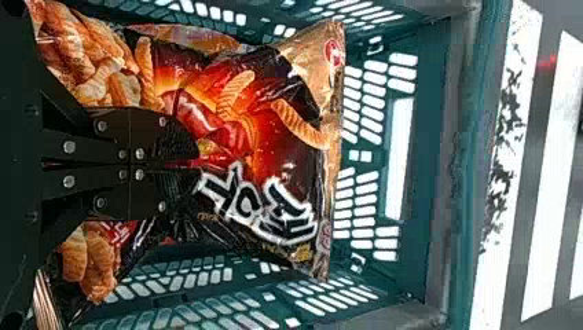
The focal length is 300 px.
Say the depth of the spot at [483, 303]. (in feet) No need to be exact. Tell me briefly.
7 feet, roughly.
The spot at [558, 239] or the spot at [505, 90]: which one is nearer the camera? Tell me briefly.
The spot at [505, 90] is nearer the lens.
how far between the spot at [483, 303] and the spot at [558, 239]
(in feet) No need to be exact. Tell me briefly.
approx 4 feet
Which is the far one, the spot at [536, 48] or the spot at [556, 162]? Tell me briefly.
Probably the spot at [556, 162].
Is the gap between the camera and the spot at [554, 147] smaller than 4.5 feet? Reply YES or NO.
NO
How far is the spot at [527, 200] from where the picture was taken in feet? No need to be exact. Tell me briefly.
Close to 7 feet.
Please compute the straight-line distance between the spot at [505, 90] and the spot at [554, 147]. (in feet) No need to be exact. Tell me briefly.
They're about 3 feet apart.
